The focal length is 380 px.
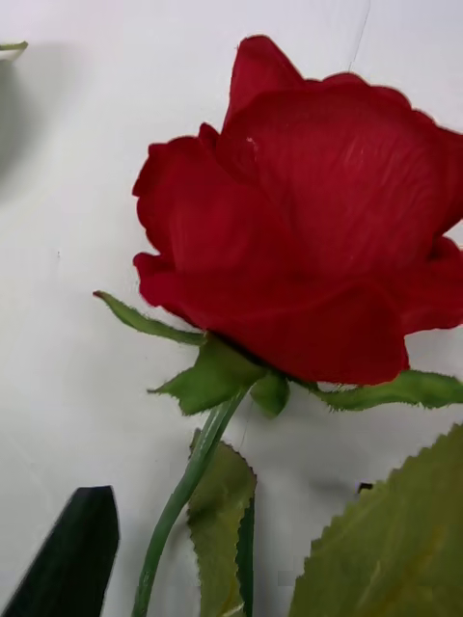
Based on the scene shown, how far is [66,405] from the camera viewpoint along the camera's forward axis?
132 mm

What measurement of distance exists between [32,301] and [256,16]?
15.9 centimetres

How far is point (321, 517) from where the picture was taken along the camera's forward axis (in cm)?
10.6

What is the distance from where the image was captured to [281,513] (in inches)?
4.28

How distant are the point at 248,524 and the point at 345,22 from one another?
7.71 inches

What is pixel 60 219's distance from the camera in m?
0.157

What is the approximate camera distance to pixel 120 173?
158mm

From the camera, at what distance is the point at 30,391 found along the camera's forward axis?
13.6 centimetres

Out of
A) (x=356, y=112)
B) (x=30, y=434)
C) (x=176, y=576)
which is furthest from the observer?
(x=30, y=434)

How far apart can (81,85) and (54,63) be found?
0.025m

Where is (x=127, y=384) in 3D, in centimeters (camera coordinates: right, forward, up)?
(-3.4, 13.0, -2.5)

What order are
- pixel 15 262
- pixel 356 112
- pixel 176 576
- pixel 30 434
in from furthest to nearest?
pixel 15 262, pixel 30 434, pixel 176 576, pixel 356 112

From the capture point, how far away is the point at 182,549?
0.363 ft

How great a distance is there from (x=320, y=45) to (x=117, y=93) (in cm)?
9.2

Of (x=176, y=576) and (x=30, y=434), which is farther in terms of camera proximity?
(x=30, y=434)

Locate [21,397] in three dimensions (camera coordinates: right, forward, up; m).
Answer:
(-0.074, 0.136, -0.032)

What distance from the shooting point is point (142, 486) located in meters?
0.118

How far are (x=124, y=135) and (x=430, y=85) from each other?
0.406 ft

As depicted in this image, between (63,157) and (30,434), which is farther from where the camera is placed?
(63,157)

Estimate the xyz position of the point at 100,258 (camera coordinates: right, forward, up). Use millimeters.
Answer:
(-49, 147, 20)

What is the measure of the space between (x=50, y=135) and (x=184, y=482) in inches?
6.31

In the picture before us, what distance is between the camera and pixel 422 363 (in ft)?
0.372

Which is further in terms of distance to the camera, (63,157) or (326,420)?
(63,157)
